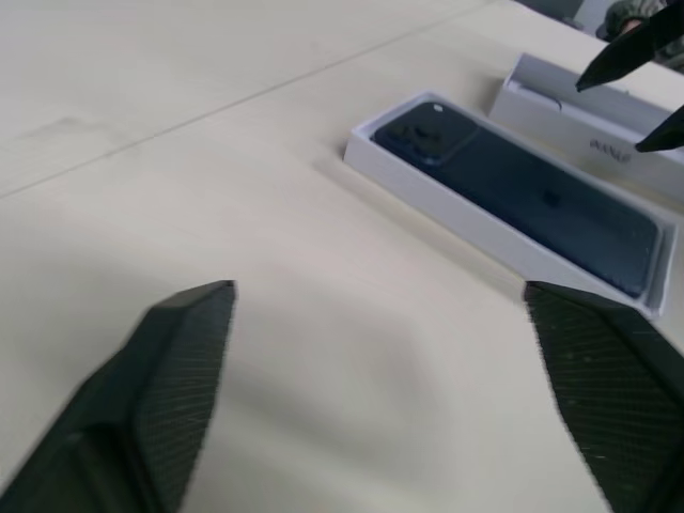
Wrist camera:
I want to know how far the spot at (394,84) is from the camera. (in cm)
31.7

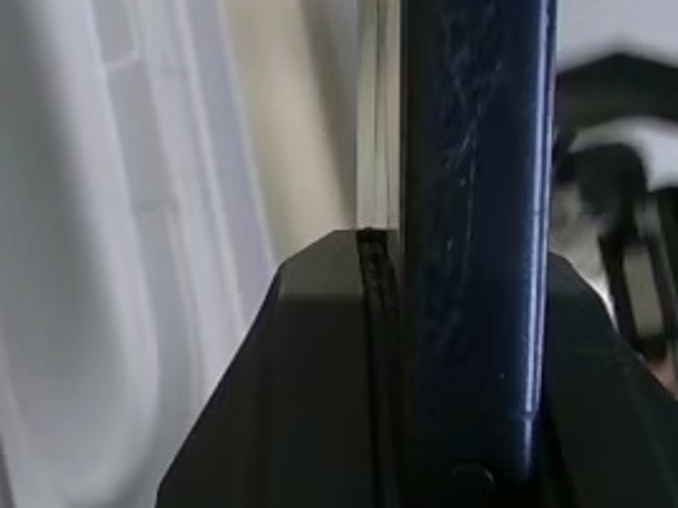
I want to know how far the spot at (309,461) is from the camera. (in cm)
6.4

